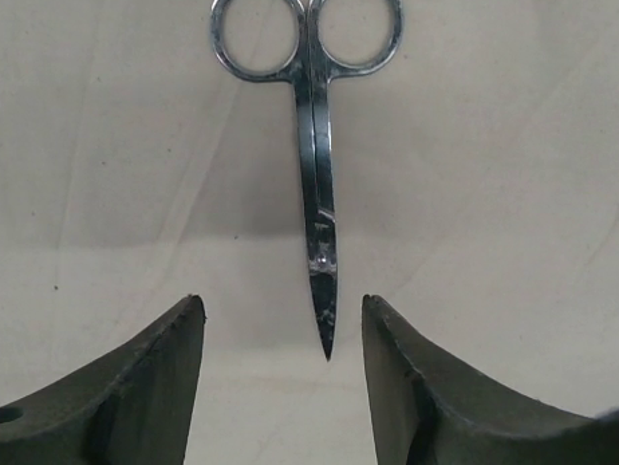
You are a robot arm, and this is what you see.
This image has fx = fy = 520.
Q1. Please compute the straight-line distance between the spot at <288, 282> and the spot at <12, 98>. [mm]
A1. 102

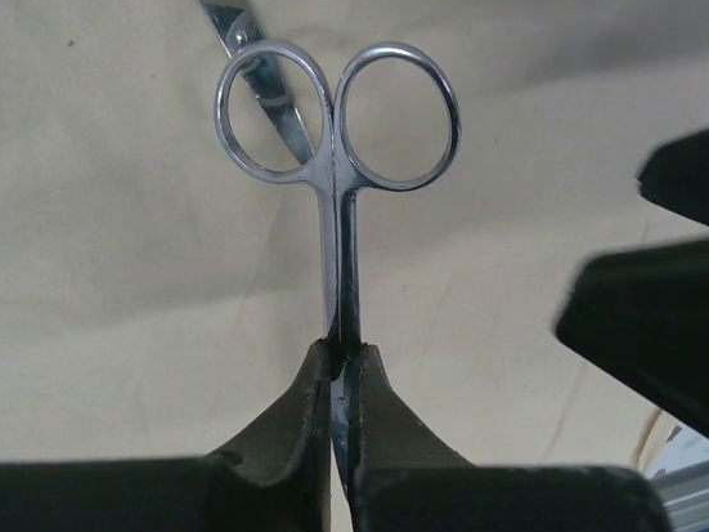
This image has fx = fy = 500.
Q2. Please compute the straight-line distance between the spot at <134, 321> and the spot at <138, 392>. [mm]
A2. 33

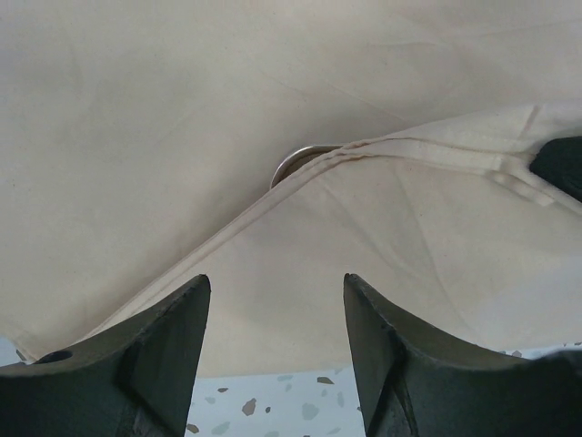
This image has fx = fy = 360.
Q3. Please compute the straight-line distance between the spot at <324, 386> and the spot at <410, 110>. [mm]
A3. 247

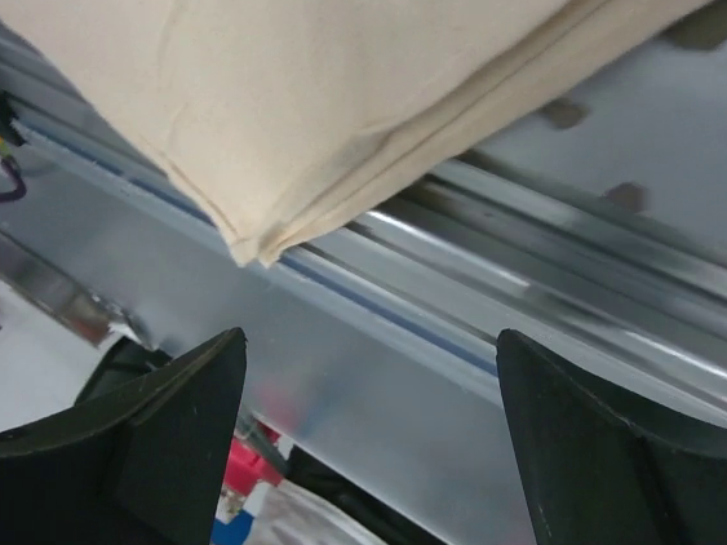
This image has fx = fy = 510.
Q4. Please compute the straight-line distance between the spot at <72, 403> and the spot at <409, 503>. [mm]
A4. 2089

